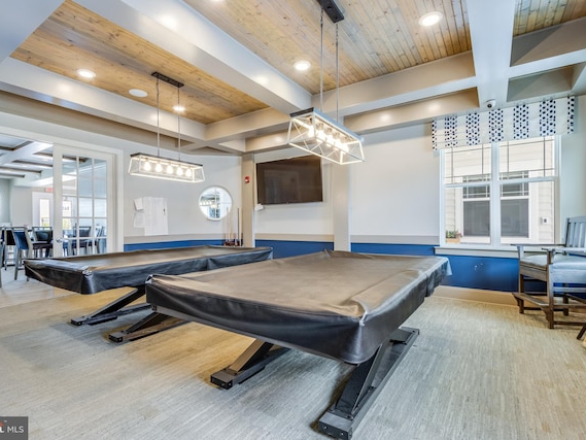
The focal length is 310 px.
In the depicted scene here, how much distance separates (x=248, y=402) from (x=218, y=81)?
3493 mm

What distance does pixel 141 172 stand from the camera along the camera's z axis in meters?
3.82

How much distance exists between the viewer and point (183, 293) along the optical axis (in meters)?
1.72

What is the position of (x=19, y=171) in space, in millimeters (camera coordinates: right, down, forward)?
(-8127, -1437, 9133)

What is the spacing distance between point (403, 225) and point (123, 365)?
13.2 ft

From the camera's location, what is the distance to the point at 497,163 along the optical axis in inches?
175

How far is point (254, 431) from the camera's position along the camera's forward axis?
65.1 inches

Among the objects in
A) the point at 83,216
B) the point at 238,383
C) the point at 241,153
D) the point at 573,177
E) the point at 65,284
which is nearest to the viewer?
the point at 238,383

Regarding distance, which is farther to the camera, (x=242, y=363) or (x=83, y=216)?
(x=83, y=216)

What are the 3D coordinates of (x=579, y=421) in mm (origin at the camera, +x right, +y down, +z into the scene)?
(1564, 1104, 1754)

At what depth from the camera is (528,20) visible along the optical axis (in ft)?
9.23

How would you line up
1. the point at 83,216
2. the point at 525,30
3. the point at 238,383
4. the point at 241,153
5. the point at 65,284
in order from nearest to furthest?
1. the point at 238,383
2. the point at 65,284
3. the point at 525,30
4. the point at 83,216
5. the point at 241,153

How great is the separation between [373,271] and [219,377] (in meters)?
1.35

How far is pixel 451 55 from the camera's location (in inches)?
133

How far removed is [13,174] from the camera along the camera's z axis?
31.0 feet

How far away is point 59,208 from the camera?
179 inches

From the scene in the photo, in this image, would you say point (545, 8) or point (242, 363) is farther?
point (545, 8)

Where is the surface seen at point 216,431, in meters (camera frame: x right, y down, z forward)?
(-0.41, 1.12, 1.66)

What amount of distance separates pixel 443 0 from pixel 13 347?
4.64 m

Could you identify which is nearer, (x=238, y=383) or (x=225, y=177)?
(x=238, y=383)

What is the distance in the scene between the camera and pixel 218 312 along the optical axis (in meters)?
1.57

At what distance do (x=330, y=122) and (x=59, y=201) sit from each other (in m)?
4.29

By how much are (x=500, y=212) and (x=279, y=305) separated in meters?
4.26
